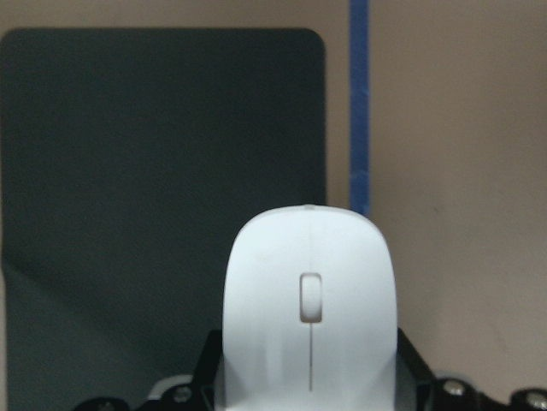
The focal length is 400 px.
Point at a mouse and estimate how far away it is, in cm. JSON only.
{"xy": [309, 309], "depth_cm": 12.7}
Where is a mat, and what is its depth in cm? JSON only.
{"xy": [155, 153], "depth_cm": 19.1}
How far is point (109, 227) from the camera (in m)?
0.19
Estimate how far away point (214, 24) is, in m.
0.19
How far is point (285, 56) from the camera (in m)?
0.19
